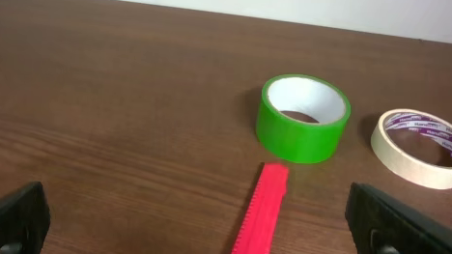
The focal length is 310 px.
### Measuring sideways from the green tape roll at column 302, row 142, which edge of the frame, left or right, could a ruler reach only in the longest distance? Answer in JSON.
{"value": "left"}

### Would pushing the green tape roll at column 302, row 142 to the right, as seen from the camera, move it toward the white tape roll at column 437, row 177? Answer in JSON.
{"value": "yes"}

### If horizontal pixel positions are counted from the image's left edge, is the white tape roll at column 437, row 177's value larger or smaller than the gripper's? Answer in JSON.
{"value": "larger"}

